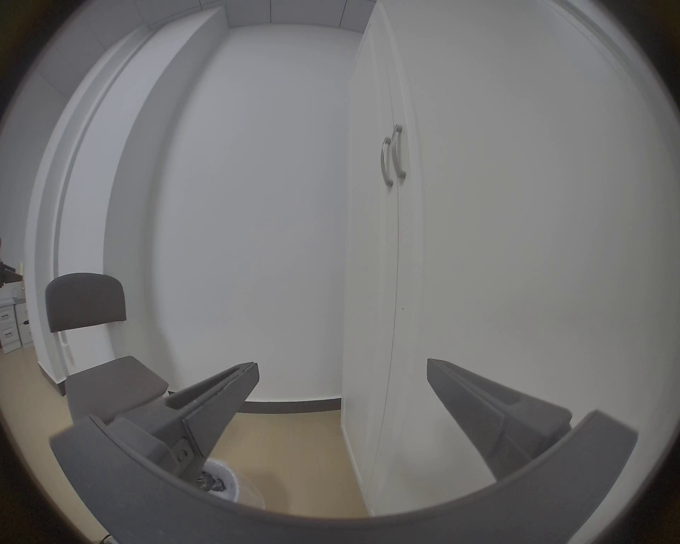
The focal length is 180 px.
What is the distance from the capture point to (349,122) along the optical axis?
644mm

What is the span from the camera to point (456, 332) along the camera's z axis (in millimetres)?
174

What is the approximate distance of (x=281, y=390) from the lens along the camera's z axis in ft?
2.818

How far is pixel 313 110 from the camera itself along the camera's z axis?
81.3cm

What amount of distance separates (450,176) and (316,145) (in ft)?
2.926

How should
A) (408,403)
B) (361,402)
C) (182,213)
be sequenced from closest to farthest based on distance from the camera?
1. (408,403)
2. (361,402)
3. (182,213)

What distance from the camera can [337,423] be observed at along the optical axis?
819 millimetres

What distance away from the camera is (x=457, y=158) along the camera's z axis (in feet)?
0.534

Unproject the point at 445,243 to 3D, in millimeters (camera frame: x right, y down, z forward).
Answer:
(123, -34, 196)

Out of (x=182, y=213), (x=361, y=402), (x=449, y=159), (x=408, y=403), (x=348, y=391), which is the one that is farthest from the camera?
(x=182, y=213)

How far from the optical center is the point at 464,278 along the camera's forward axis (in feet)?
0.552

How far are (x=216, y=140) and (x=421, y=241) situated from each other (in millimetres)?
1122

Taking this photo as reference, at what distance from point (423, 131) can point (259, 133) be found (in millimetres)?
937

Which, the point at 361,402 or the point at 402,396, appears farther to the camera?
the point at 361,402

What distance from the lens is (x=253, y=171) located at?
78.0 cm

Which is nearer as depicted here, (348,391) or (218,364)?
(348,391)

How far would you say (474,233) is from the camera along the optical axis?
153 mm

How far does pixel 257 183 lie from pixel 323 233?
1.355 feet

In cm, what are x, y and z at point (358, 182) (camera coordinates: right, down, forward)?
(5.6, -27.9, 53.4)

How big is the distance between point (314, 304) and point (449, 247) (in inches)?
29.55

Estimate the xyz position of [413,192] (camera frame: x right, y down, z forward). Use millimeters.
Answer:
(111, -122, 255)

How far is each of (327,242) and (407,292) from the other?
643mm
